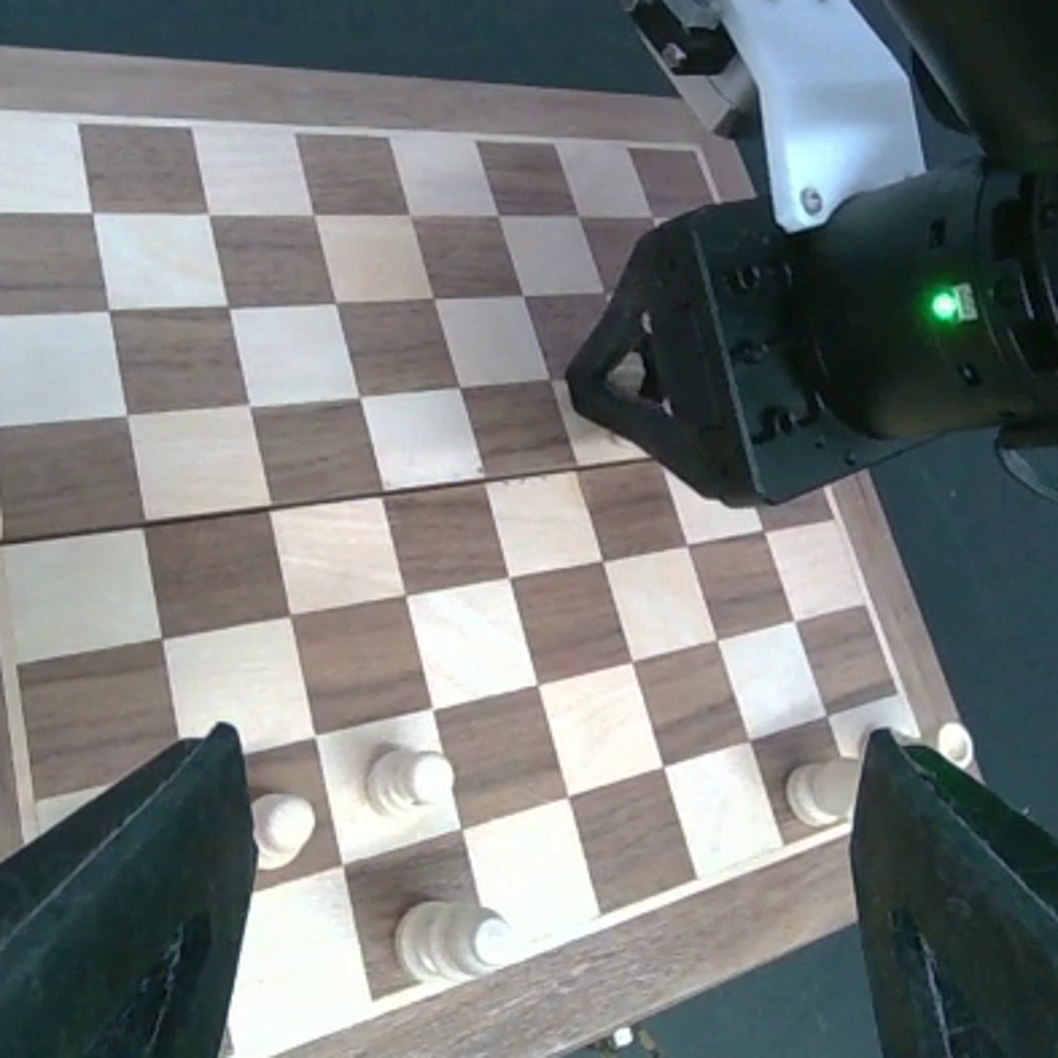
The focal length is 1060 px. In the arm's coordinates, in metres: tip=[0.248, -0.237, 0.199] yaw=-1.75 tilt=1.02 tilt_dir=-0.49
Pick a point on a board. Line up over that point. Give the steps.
Board: pixel (243, 456)
Going straight down, the gripper lands at: (219, 915)
Offset right in the picture ≈ -0.011 m (measured parallel to the ground, though from here the point appears right of the landing spot)
Offset up in the picture ≈ 0.108 m
Picture right, in the arm's axes = (cos(yaw), sin(yaw)) = (cos(-1.75), sin(-1.75)) = (-0.178, -0.984)
Picture up, in the arm's axes = (-sin(yaw), cos(yaw)) = (0.984, -0.178)
Move = offset right * picture right + offset up * picture up = -0.011 * (-0.178, -0.984) + 0.108 * (0.984, -0.178) = (0.108, -0.008) m
Goal = tip + move = (0.248, -0.237) + (0.108, -0.008) = (0.356, -0.245) m
Length of the move = sqrt(0.108^2 + (-0.008)^2) = 0.108 m
Already lined up (within 0.02 m)? 0.108 >= 0.02, so no
